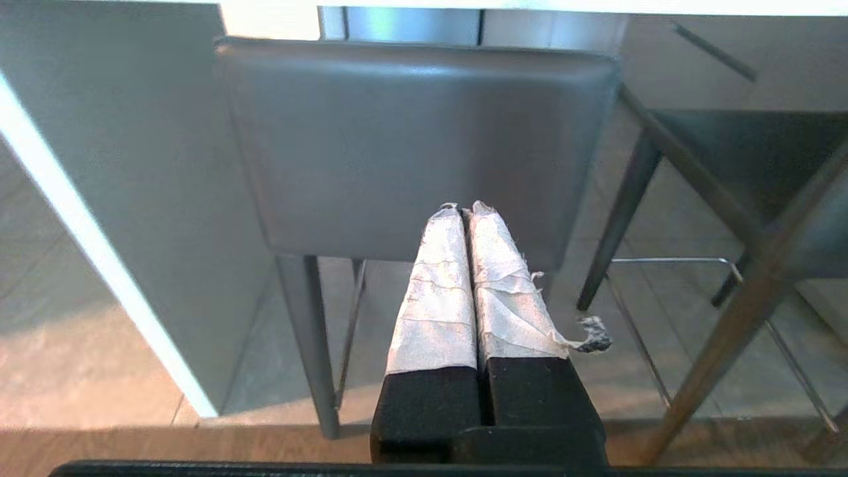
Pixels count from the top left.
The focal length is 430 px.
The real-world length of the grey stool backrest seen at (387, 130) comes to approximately 14.0 inches.
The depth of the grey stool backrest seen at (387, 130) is 16.5 inches.
